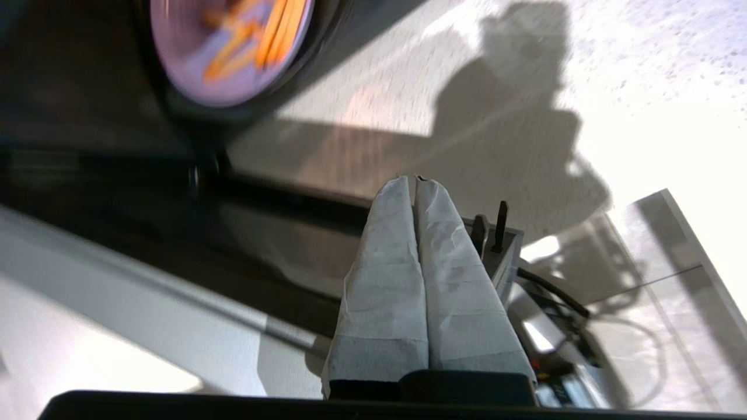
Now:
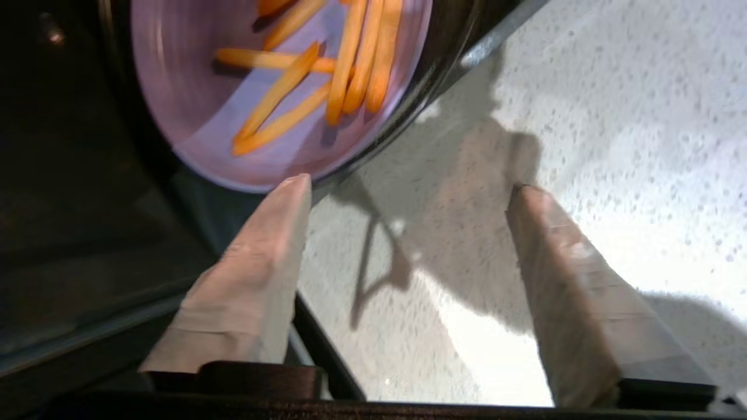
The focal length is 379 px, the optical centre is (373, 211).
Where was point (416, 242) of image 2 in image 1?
[313, 156]
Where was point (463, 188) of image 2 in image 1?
[344, 125]
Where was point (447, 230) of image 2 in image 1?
[331, 151]
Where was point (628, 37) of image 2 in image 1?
[446, 45]
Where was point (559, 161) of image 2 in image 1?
[399, 116]
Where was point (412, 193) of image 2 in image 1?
[315, 124]
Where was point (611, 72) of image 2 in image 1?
[434, 66]
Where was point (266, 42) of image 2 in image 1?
[233, 9]
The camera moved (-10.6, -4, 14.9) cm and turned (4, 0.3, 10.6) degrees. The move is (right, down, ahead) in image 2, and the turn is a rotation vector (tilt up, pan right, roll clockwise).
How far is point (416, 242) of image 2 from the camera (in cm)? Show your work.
In image 1: (313, 156)
Lens distortion: small
Corrected for the turn = (313, 156) rotated by (-4, -0.3, -10.6) degrees = (305, 195)
Parallax in x = 305 - 416 = -111 px
Pixels from centre = 305 - 373 = -68 px
Depth = (focal length * move right - pixels from centre * move ahead) / parallax = (379 * (-10.6) - (-68) * 14.9) / (-111) = (-4017.4 - (-1013.2)) / (-111) = -3004.2 / (-111) = 27.1 cm
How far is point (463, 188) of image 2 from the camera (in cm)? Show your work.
In image 1: (344, 125)
Lens distortion: small
Corrected for the turn = (344, 125) rotated by (-4, -0.3, -10.6) degrees = (330, 159)
Parallax in x = 330 - 463 = -133 px
Pixels from centre = 330 - 373 = -43 px
Depth = (focal length * move right - pixels from centre * move ahead) / parallax = (379 * (-10.6) - (-43) * 14.9) / (-133) = (-4017.4 - (-640.7)) / (-133) = -3376.7 / (-133) = 25.4 cm
